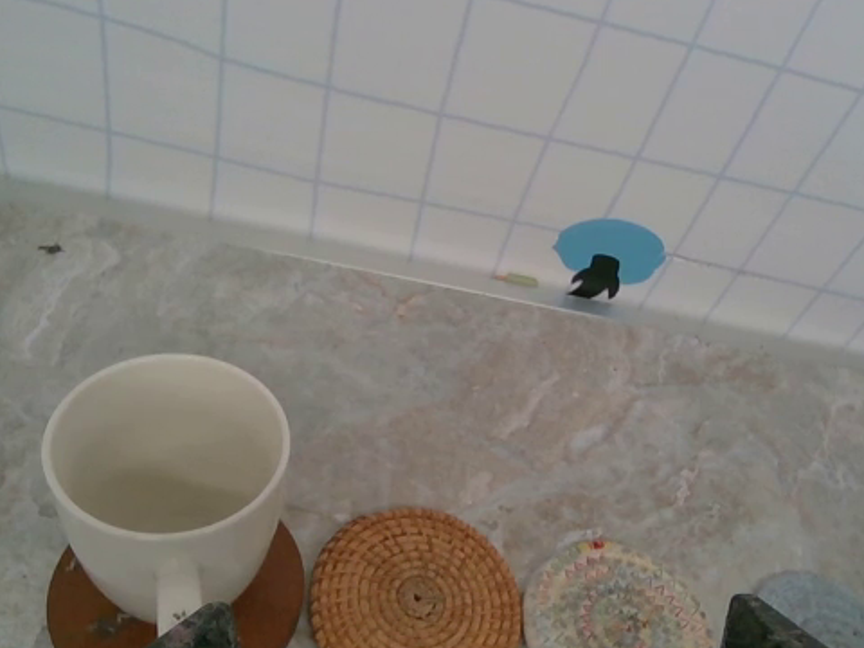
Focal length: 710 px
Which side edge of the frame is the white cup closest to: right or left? left
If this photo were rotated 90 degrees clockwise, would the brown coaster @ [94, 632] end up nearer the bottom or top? top
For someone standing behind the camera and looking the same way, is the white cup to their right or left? left
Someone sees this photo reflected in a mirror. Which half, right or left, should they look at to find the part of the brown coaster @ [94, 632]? right
